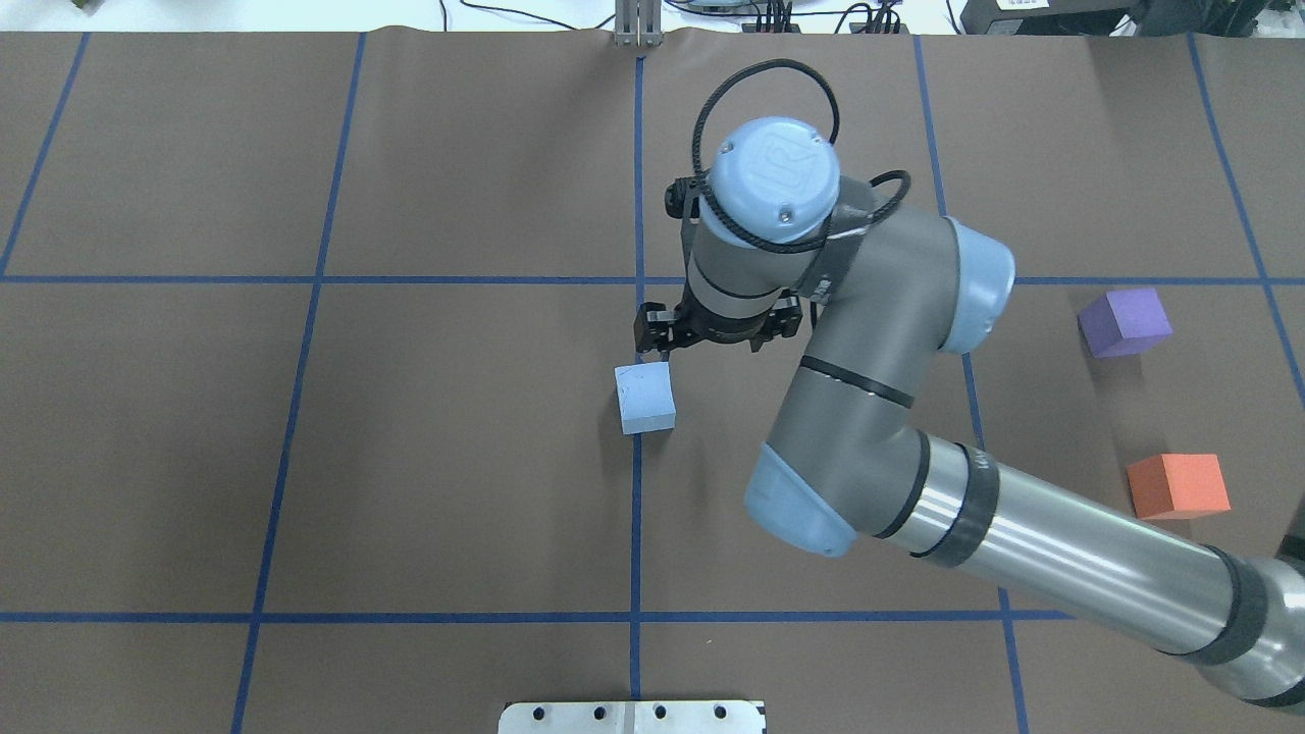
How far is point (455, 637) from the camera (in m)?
0.75
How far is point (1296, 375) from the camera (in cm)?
86.2
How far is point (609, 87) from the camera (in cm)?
101.4
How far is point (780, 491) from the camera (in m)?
0.44
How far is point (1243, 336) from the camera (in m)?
0.88
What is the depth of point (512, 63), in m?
1.02
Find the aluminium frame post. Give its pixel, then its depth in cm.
(637, 23), 98.9 cm
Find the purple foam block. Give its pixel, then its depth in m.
(1121, 322), 0.822 m
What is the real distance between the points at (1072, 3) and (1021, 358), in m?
0.66
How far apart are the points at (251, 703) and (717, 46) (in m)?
1.00
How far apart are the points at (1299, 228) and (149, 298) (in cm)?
147.5
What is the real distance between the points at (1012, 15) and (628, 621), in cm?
107.3
